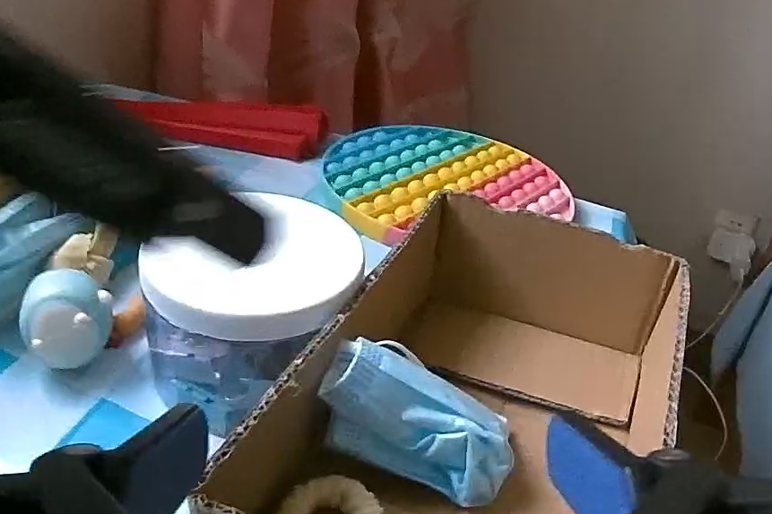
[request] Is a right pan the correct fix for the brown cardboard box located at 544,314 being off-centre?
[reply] yes
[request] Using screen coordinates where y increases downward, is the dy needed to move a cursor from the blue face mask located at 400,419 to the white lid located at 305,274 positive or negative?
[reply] negative
